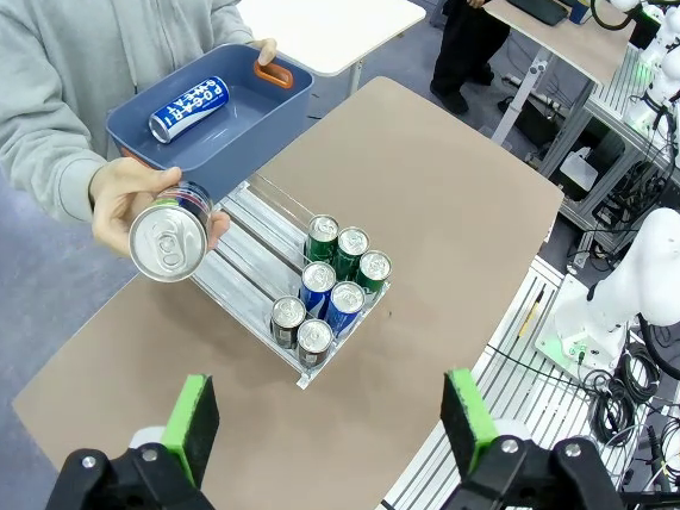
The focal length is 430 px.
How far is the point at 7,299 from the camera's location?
1500 mm

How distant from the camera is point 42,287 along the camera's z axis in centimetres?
155.8

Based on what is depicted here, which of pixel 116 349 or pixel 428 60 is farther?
pixel 428 60

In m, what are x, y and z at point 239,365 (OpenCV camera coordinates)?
(-0.171, 0.190, 0.706)

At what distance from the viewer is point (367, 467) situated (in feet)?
2.135

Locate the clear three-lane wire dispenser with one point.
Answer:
[248, 213]

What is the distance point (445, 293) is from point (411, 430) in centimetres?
27.6

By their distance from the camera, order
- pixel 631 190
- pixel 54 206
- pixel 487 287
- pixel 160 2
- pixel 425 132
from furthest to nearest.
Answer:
pixel 631 190 → pixel 425 132 → pixel 487 287 → pixel 160 2 → pixel 54 206

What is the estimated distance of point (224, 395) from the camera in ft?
2.223

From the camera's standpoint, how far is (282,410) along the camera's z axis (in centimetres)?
68.0

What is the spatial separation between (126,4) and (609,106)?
1.817m

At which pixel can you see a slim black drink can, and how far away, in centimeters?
[168,241], 27.7 centimeters

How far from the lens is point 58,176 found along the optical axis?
0.388m

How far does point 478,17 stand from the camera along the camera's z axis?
173.8 centimetres

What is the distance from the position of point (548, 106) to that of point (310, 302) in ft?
8.823

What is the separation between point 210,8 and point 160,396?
682 mm

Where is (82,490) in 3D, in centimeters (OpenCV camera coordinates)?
(-6.0, 5.6, 7.7)

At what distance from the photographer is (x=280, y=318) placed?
624mm

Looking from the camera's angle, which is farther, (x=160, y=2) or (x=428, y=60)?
(x=428, y=60)
